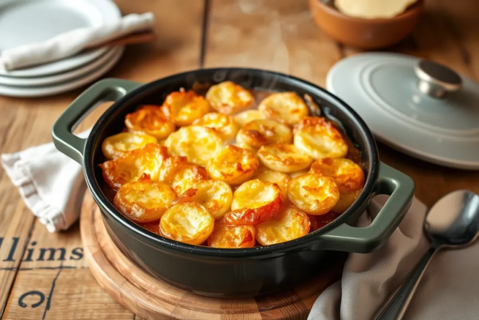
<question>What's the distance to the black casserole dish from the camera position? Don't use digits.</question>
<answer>Fifty-seven centimetres</answer>
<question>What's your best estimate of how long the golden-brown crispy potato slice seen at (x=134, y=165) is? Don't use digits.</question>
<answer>Six centimetres</answer>
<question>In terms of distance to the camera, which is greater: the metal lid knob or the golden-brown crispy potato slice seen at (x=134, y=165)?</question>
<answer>The metal lid knob</answer>
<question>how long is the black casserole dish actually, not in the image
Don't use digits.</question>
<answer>Twenty-nine centimetres</answer>
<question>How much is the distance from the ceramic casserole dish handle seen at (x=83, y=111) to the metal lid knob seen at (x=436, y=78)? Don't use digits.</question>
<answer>Thirty-eight centimetres</answer>
